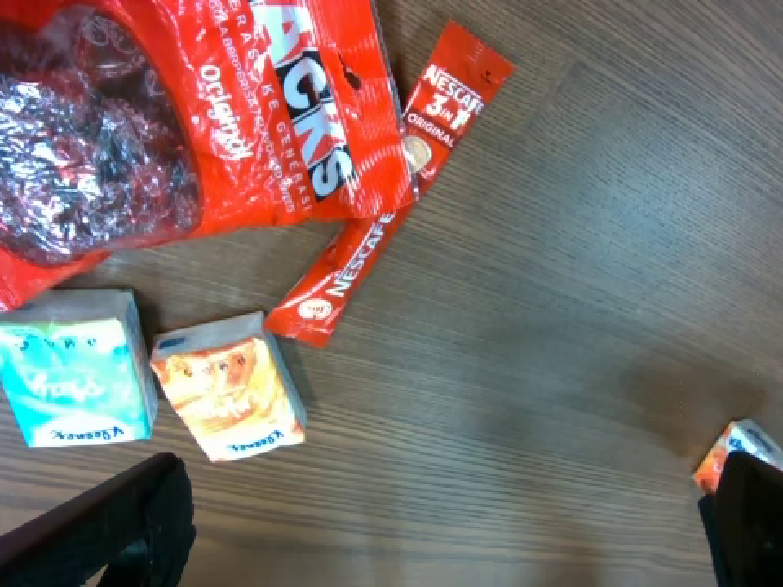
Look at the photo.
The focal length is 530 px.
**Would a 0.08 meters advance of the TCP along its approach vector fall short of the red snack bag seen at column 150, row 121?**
yes

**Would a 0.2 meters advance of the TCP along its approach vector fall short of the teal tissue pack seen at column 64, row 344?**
no

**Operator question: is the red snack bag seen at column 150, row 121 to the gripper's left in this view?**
yes

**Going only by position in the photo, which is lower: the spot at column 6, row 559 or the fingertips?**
the spot at column 6, row 559

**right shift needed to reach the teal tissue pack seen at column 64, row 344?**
no

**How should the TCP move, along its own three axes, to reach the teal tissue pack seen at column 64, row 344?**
left 0.157 meters, then down 0.039 meters, then forward 0.110 meters

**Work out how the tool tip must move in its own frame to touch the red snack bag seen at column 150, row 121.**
left 0.095 meters, then up 0.048 meters, then forward 0.100 meters

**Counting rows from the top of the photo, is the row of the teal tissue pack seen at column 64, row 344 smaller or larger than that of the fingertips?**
smaller

